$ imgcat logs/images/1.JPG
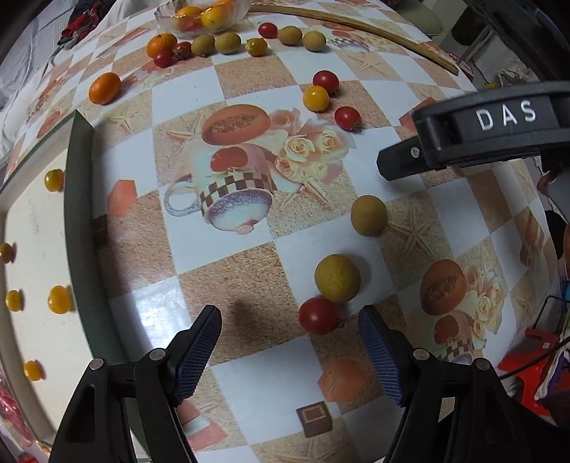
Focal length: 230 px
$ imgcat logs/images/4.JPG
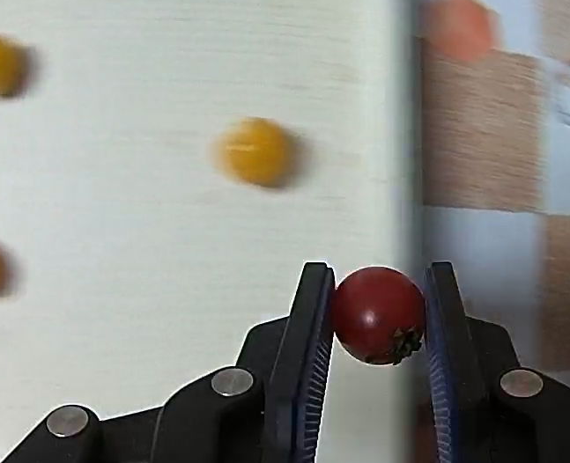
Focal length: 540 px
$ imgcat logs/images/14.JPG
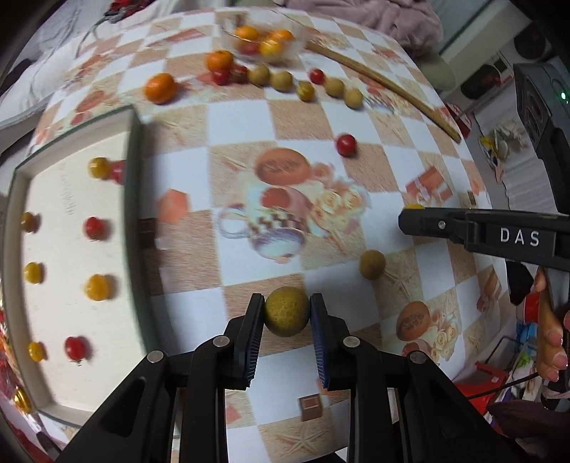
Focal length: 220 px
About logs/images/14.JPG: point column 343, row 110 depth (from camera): 23 centimetres.
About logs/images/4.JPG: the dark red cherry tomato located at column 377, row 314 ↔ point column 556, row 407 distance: 5 centimetres.
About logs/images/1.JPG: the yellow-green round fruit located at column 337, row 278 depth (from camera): 12 centimetres.
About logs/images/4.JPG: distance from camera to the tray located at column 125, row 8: 19 centimetres.
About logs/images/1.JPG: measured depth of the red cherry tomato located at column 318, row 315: 12 centimetres.
